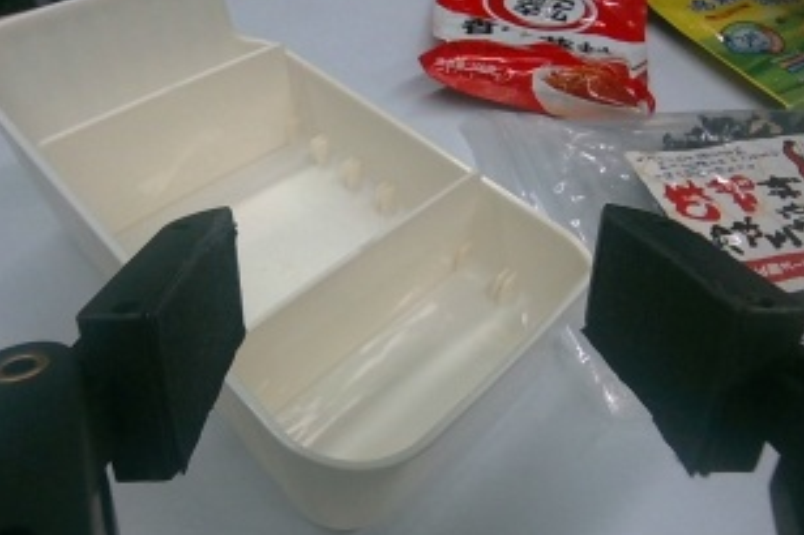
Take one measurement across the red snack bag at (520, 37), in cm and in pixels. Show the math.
True size ≈ 15.4 cm
Edge pixels: (439, 37), (643, 37)
Size in pixels = 643 - 439 = 204 px
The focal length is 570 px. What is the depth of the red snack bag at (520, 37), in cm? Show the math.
Distance = focal length * true size / size in pixels = 570 * 15.4 / 204 = 43.0 cm
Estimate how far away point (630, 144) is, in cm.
31.9
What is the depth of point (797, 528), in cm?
6.5
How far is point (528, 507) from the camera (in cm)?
20.4
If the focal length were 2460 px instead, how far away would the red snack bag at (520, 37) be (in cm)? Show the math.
Distance = focal length * true size / size in pixels = 2460 * 15.4 / 204 = 185.7 cm
